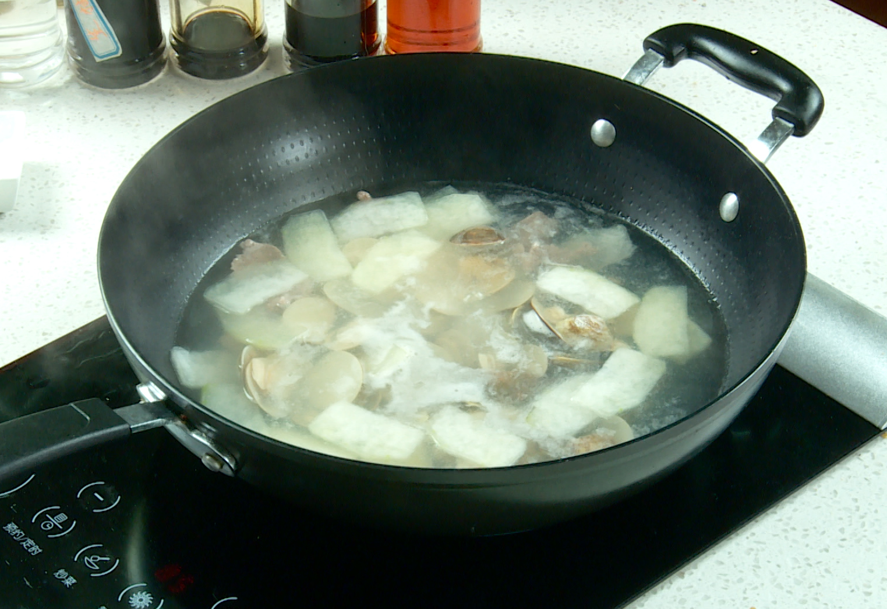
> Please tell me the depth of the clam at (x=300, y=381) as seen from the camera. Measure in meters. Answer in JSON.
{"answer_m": 0.625}
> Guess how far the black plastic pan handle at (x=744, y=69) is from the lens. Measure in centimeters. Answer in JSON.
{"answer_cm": 68.5}
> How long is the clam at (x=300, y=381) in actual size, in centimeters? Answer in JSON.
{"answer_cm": 5.3}
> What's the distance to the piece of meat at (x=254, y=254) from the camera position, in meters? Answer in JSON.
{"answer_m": 0.694}
